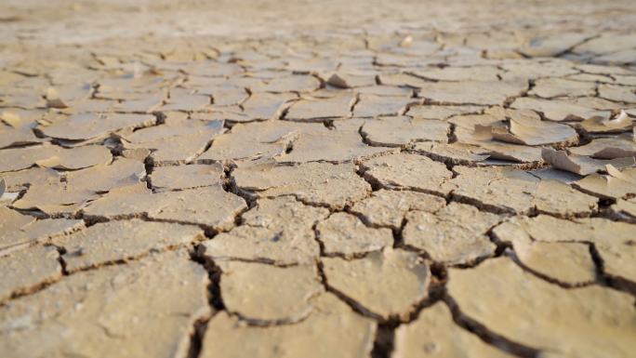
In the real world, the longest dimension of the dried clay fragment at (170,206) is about 4.7 inches.
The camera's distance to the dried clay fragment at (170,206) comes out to 20.9 inches.
